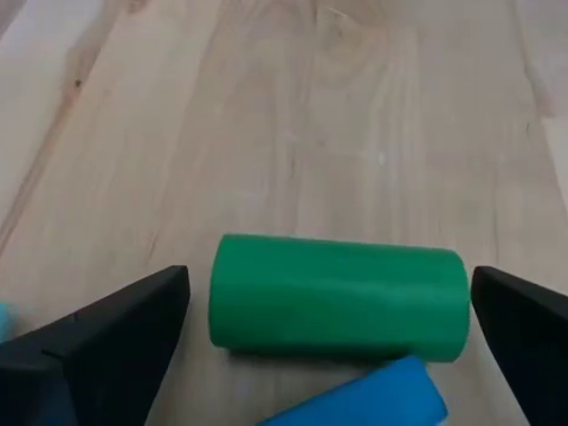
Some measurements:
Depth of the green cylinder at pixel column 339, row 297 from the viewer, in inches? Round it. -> 4 in
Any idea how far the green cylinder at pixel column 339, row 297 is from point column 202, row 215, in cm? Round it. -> 6 cm
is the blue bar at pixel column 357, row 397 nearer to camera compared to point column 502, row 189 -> yes
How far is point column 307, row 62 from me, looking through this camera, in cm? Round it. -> 17 cm
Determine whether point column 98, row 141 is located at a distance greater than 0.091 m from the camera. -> yes
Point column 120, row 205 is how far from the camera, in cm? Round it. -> 13 cm
